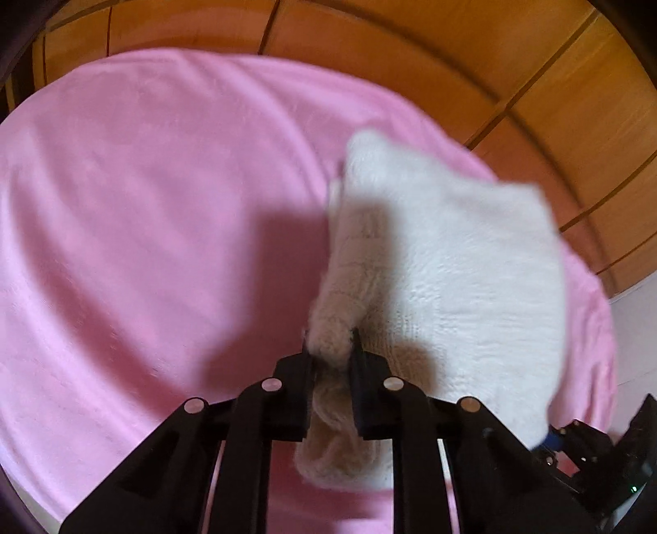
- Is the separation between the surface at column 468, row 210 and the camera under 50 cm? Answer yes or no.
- yes
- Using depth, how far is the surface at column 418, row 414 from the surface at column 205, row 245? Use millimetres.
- Somewhere around 140 mm.
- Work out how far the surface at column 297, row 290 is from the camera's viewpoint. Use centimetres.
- Maybe 15 cm.
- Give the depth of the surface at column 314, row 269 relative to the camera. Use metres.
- The camera is 0.16 m from the surface at column 314, row 269.
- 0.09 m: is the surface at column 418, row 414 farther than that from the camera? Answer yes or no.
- no
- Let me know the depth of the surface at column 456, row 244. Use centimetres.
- Somewhere near 18 cm.
